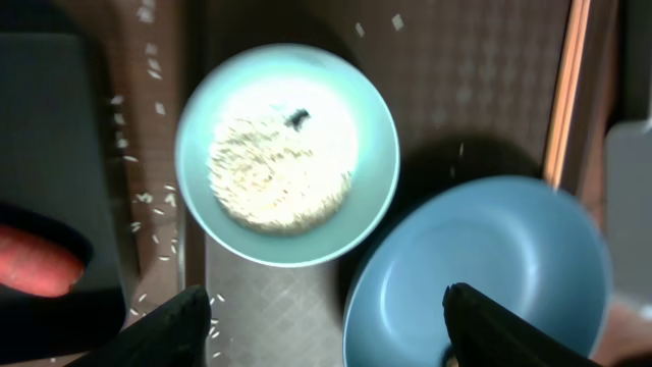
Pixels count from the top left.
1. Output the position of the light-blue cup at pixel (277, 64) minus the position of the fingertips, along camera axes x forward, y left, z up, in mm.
(85, 27, 98)
